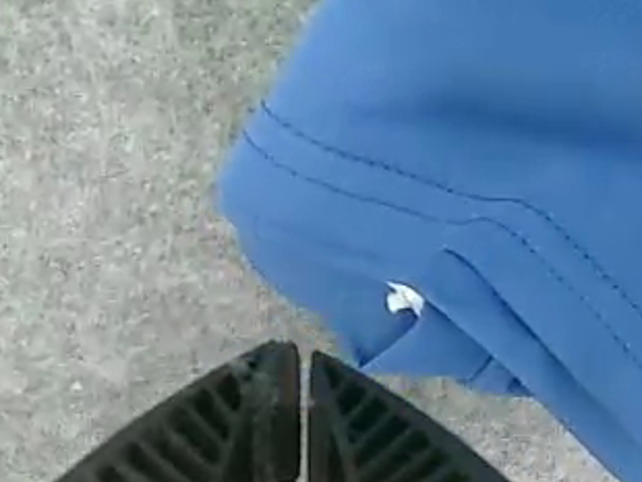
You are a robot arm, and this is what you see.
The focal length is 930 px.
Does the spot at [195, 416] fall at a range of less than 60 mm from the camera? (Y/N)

N

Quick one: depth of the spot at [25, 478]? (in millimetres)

264 mm

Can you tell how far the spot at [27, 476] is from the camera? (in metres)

0.263 m

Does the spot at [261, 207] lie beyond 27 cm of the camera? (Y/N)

N

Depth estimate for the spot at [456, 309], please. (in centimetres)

18.2 cm

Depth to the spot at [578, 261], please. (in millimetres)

170 mm

